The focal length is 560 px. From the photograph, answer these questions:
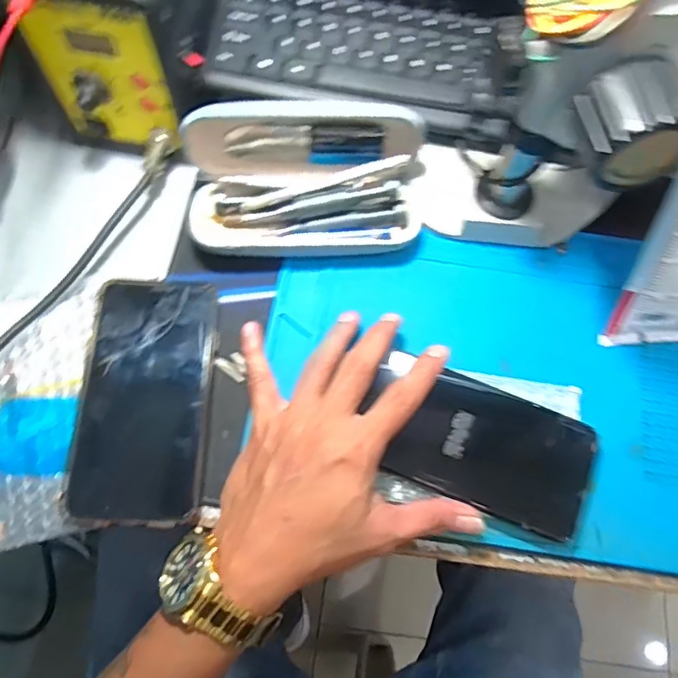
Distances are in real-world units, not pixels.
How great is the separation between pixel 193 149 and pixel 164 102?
0.04 metres

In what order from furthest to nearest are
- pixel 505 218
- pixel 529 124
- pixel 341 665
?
pixel 341 665 > pixel 505 218 > pixel 529 124

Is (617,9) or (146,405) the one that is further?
(146,405)

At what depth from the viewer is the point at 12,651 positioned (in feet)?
1.70

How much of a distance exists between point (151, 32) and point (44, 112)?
178mm

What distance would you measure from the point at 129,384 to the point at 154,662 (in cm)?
15.8

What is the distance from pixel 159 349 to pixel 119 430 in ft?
0.19

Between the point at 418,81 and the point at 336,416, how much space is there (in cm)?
25.0

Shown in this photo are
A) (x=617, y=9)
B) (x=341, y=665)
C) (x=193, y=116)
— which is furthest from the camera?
(x=341, y=665)

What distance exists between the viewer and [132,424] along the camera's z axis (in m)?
0.35

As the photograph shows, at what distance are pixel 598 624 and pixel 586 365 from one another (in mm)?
896

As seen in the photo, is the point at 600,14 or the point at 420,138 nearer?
the point at 600,14

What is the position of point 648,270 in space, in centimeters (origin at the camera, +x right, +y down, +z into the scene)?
(18.9, -4.2, 33.9)

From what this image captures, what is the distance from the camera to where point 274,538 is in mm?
300

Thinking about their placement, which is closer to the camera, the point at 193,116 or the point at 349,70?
the point at 193,116

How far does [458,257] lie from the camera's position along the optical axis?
0.41 m

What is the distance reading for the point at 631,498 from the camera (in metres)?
0.35

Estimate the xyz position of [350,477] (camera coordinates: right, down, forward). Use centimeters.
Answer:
(0.6, 7.6, 30.8)

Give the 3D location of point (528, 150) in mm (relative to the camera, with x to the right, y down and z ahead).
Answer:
(118, -117, 349)

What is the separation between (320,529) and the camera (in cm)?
30.3

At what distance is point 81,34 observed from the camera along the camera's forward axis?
34.7 centimetres

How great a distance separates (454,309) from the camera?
1.318ft

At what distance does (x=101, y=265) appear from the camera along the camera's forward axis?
0.40m
